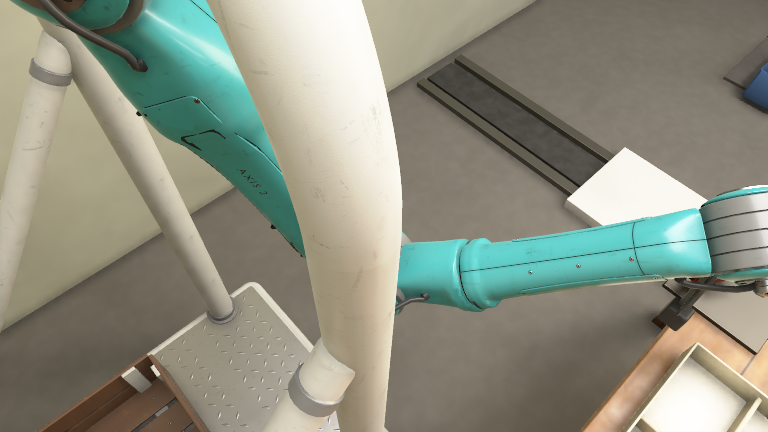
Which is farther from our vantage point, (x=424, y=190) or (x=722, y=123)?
(x=722, y=123)

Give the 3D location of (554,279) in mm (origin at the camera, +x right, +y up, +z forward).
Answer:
(170, -63, 525)

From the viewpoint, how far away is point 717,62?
2226 mm

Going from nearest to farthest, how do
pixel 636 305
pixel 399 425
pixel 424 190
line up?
pixel 399 425, pixel 636 305, pixel 424 190

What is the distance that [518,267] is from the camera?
54.1 cm

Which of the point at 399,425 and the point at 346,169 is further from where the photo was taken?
the point at 399,425

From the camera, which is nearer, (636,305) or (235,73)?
(235,73)

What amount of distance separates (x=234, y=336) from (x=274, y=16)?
115.5 cm

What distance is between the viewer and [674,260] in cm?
46.4

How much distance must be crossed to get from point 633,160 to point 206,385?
1.548 metres

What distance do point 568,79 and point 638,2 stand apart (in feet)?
2.307

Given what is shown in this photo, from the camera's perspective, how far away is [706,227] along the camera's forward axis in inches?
18.31

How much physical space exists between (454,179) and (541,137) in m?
0.385

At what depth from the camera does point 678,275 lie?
18.58 inches

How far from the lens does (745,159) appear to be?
6.278 feet

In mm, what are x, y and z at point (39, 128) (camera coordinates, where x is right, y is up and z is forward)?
(-431, 110, 659)

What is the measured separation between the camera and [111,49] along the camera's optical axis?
0.344 meters

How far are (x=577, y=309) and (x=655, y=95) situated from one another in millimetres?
1062

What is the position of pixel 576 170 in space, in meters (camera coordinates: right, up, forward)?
(0.676, 0.160, 1.849)

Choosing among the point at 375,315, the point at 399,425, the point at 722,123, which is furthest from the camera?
the point at 722,123

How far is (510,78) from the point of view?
214.1 cm

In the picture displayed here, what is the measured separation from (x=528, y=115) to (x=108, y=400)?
1.633 meters

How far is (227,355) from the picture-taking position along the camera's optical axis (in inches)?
47.67
